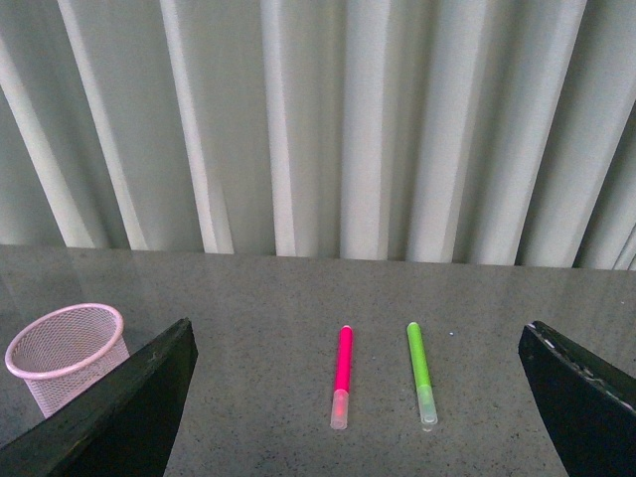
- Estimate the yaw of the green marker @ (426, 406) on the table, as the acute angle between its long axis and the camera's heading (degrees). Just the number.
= 5
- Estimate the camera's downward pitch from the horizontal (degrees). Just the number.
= 28
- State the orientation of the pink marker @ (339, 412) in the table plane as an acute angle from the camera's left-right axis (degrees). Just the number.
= 83
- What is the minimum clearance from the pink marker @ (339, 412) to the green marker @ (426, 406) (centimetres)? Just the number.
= 6.5
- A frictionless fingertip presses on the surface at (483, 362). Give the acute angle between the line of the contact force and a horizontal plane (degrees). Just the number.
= 90
